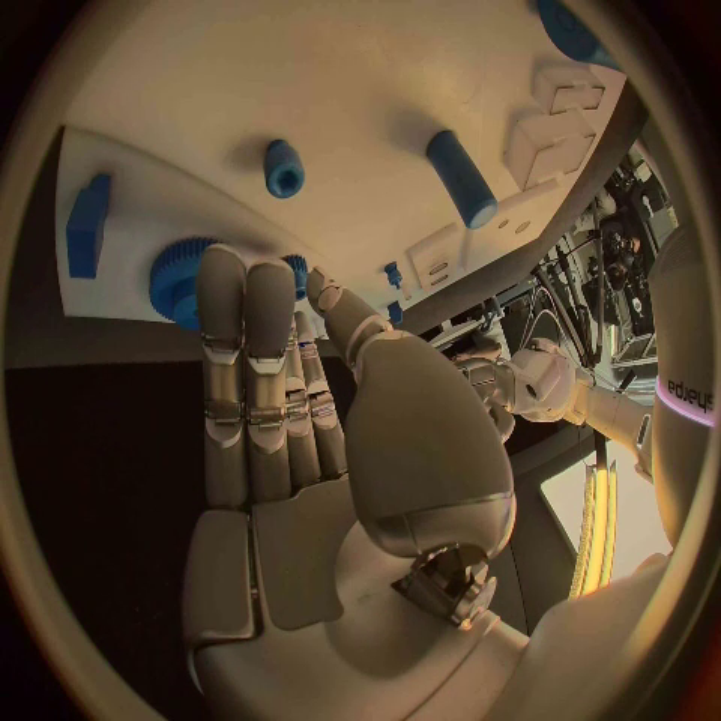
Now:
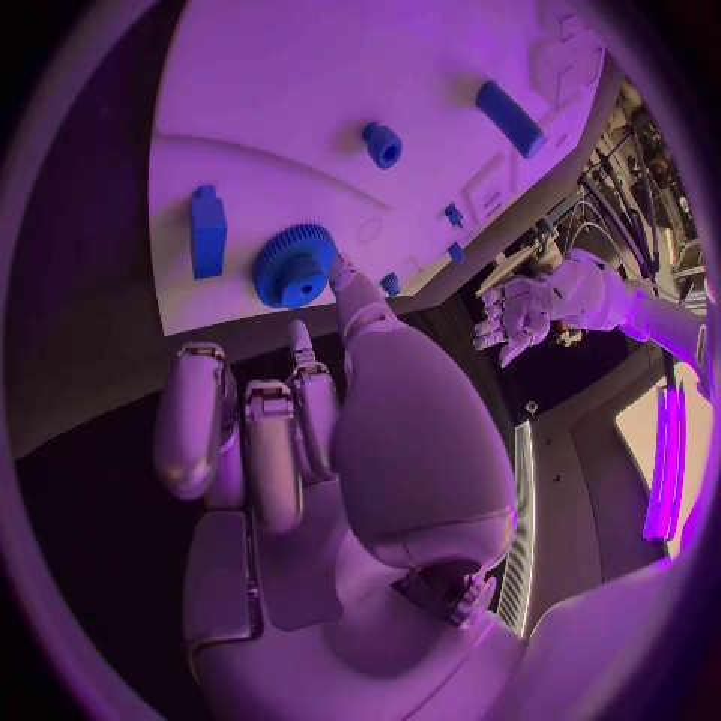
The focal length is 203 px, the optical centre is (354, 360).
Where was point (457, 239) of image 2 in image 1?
[398, 299]
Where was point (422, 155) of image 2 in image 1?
[354, 196]
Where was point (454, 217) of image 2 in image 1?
[393, 276]
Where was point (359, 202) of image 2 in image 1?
[272, 231]
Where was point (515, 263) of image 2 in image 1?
[460, 333]
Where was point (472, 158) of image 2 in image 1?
[418, 217]
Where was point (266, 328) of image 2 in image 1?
[171, 337]
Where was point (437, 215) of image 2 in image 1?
[376, 270]
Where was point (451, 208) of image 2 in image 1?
[392, 266]
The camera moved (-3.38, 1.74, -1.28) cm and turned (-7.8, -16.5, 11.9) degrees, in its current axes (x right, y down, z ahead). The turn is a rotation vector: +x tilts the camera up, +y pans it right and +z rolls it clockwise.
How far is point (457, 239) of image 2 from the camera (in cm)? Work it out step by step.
Same point in image 1: (398, 299)
Lens distortion: too large to triangulate
Depth ≈ 26.3 cm
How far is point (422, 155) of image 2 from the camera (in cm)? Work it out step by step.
Same point in image 1: (354, 196)
Lens distortion: too large to triangulate
Depth ≈ 10.2 cm
